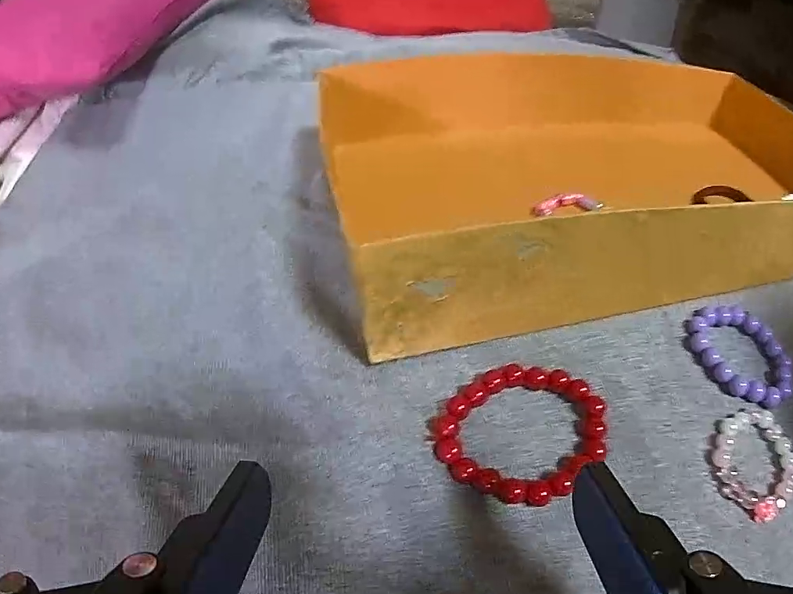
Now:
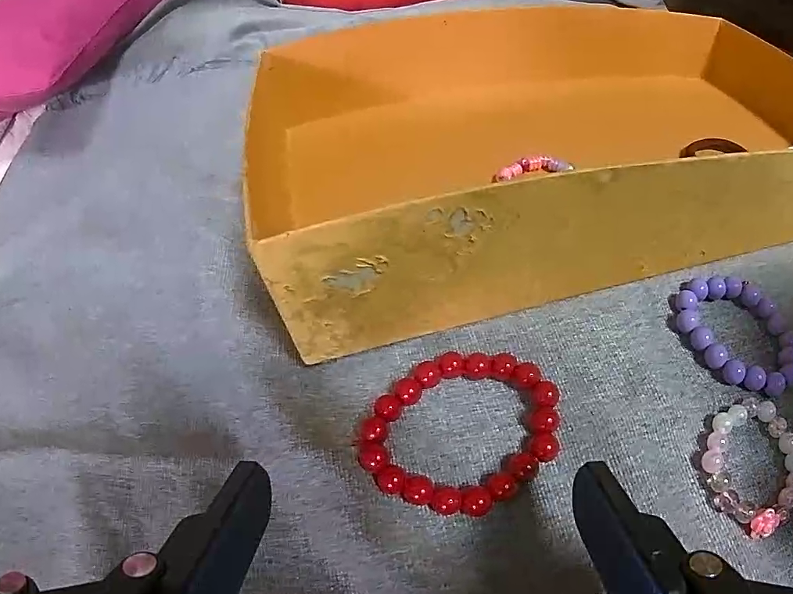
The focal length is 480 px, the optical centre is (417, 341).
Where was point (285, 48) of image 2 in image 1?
[342, 70]
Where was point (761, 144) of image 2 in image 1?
[763, 192]
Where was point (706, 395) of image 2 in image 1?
[715, 404]
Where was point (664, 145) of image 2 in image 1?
[679, 190]
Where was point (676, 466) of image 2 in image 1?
[692, 461]
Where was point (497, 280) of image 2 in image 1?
[547, 297]
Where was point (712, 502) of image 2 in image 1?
[723, 491]
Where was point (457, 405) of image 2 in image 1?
[509, 403]
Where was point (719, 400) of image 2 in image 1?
[726, 408]
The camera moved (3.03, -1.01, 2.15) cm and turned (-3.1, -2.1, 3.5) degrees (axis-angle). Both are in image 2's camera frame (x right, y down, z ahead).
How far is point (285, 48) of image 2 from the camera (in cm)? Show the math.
Match in image 1: (342, 70)
Lens distortion: too large to triangulate
Depth by eye: about 24.7 cm
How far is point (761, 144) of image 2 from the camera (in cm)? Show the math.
Match in image 1: (763, 192)
Lens distortion: too large to triangulate
Depth by eye: about 24.9 cm
